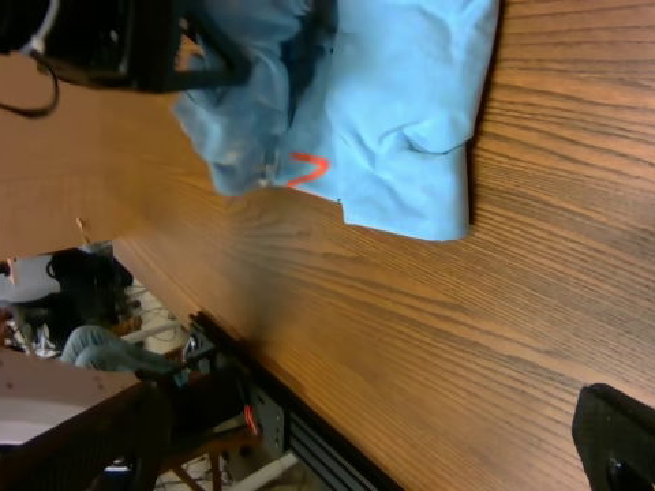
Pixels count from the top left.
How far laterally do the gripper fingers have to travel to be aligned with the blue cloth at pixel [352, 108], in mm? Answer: 15mm left
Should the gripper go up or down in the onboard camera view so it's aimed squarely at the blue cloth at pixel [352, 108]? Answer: up
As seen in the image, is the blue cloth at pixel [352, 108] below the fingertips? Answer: no
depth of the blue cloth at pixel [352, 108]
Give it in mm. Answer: 319mm
